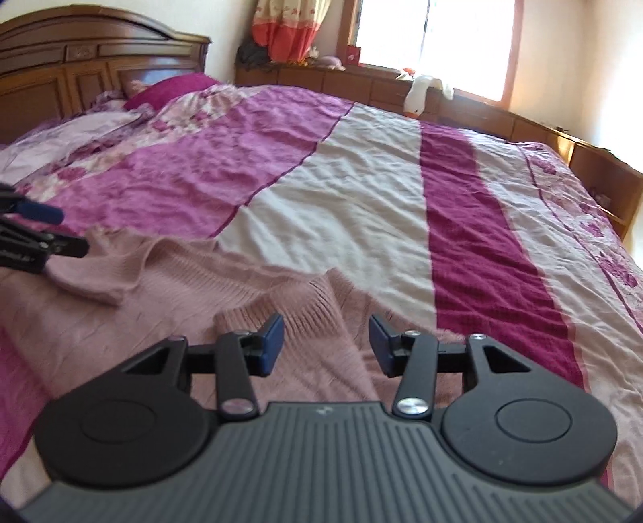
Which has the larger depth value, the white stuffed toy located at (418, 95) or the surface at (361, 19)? the surface at (361, 19)
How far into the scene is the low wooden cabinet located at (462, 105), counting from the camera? around 1.86 m
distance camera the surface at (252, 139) around 0.80 m
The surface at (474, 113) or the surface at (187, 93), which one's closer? the surface at (187, 93)
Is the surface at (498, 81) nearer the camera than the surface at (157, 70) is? no
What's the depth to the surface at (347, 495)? around 0.03 m
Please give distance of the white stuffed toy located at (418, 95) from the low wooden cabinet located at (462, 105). around 0.35 m
